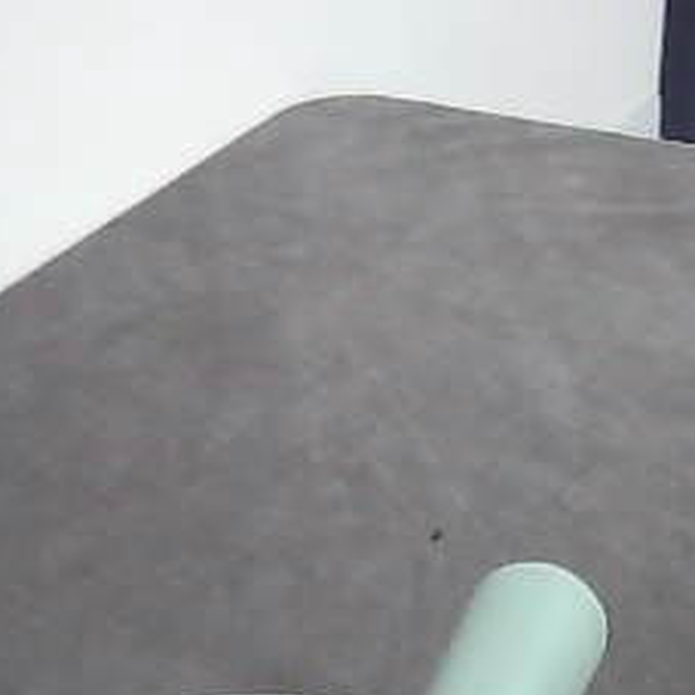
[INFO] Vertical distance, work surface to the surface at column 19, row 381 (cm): 0
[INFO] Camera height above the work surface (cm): 33
